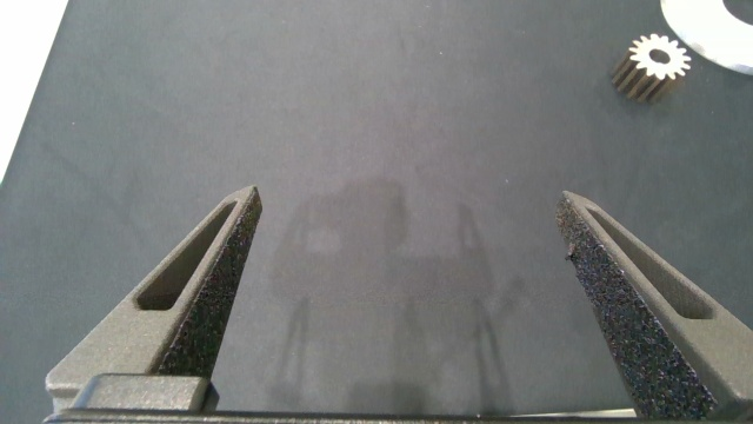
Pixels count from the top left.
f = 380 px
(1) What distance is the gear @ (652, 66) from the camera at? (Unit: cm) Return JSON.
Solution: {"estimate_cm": 27.2}
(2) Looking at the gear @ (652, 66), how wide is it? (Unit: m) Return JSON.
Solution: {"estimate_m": 0.042}
